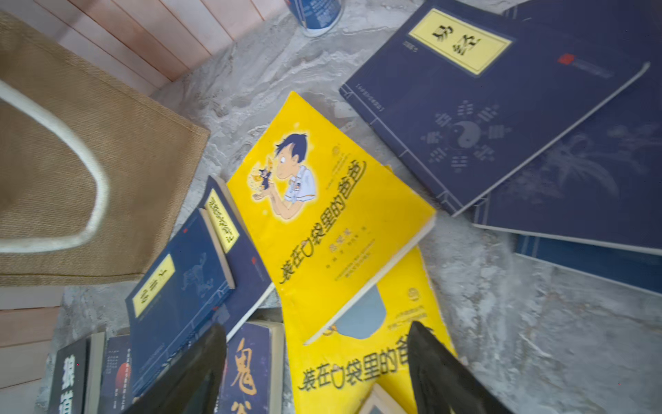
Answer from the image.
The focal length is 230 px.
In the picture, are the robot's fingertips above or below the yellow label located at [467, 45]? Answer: In the picture, the robot's fingertips are below the yellow label located at [467, 45].
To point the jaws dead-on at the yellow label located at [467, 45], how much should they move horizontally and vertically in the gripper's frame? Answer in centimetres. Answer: Go 13.3 centimetres to the right and 11.4 centimetres up.
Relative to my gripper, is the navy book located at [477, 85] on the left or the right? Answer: Easy: right.
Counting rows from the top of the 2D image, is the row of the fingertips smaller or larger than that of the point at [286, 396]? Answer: The row number is smaller for the fingertips.
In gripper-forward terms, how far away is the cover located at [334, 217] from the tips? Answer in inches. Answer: Around 5.0 inches to go.
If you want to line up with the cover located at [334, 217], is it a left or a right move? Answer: Right.
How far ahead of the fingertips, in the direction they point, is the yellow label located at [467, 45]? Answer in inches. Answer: Estimated 7.3 inches.
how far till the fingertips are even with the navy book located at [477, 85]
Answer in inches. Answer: Approximately 6.2 inches.
